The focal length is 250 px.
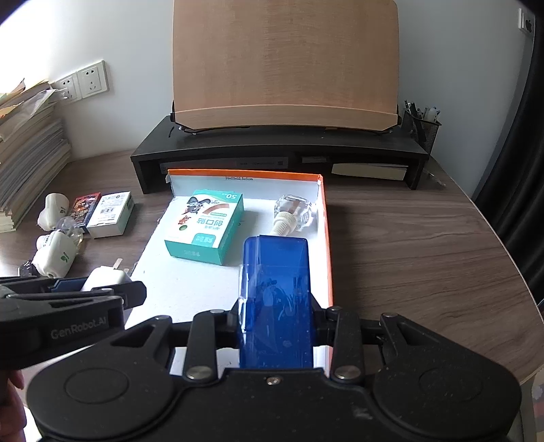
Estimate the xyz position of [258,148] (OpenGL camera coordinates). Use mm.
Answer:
(-22, 130, -351)

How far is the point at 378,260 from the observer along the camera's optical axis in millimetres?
296

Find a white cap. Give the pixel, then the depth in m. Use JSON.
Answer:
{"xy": [284, 222], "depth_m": 0.301}

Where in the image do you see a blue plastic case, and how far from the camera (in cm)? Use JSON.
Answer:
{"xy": [275, 302], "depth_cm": 9.8}

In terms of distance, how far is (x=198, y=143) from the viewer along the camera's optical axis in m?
0.35

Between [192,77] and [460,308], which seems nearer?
[460,308]

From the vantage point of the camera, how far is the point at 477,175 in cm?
62.2

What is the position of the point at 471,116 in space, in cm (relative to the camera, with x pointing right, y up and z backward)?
(55.2, 33.9, -48.5)

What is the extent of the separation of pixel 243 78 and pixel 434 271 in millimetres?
399

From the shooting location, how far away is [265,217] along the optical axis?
0.34 meters

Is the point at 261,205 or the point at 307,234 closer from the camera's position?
the point at 307,234

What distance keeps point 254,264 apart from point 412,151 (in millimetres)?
374

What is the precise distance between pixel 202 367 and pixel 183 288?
0.727 ft

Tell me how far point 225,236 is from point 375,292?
0.18 meters

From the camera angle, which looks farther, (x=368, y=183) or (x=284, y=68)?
(x=368, y=183)

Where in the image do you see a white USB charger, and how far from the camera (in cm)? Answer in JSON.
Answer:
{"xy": [101, 277], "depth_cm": 15.5}

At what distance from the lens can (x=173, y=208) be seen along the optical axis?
361 mm

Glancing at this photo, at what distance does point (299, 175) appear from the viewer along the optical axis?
337 millimetres

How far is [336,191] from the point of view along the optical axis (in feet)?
1.29

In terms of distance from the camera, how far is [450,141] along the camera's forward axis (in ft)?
1.80

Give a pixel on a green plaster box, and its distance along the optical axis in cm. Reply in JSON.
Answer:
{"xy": [205, 226], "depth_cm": 28.5}
